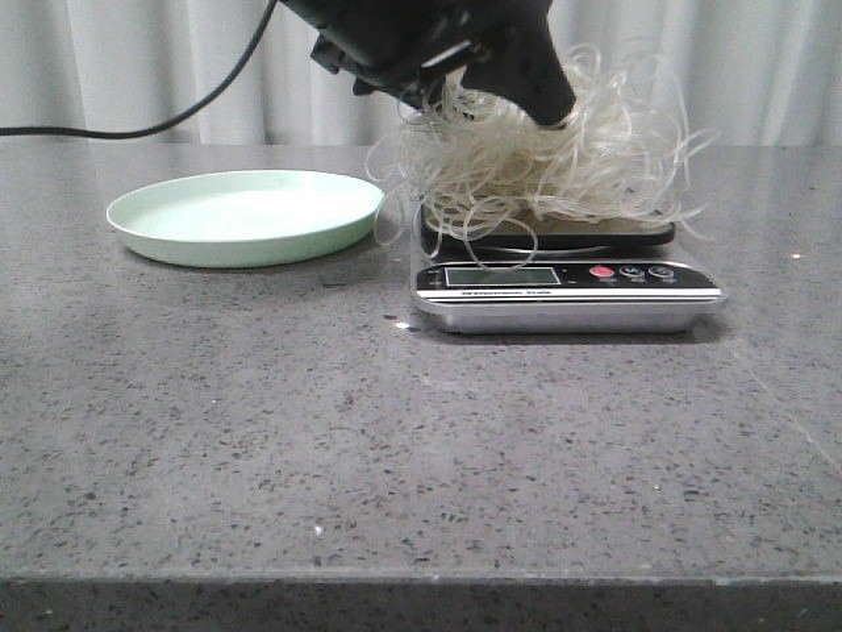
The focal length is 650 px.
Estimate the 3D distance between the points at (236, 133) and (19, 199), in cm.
28.9
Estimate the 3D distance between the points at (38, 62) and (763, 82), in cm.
87.3
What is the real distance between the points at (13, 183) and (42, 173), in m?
0.035
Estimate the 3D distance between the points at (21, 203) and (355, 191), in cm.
53.7
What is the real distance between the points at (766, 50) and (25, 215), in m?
0.921
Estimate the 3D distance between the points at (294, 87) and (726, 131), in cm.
54.6
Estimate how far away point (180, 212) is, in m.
0.497
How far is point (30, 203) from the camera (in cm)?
80.7
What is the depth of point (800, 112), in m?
0.750
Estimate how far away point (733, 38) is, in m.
0.787
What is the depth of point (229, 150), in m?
0.768
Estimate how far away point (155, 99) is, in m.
0.778
